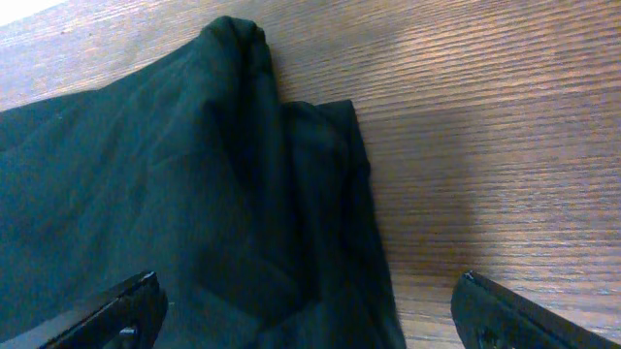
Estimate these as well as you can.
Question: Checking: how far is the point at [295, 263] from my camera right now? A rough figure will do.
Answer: roughly 140 mm

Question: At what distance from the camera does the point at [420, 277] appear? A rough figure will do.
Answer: roughly 134 mm

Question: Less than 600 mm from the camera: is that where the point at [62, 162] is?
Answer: yes

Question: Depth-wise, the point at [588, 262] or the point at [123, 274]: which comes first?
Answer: the point at [588, 262]

